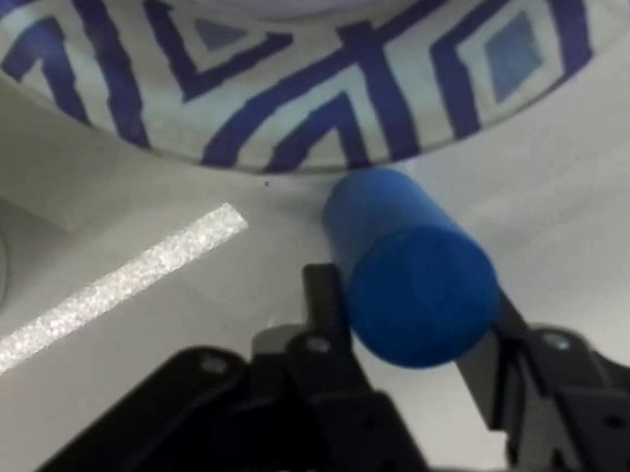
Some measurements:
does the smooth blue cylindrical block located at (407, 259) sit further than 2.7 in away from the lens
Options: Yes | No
Yes
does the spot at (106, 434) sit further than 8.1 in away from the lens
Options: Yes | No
No
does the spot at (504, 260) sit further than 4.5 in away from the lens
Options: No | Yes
Yes
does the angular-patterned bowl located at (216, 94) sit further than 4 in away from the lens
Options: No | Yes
Yes
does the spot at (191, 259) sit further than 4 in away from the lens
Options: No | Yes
Yes
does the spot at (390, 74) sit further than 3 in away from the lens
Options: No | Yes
Yes
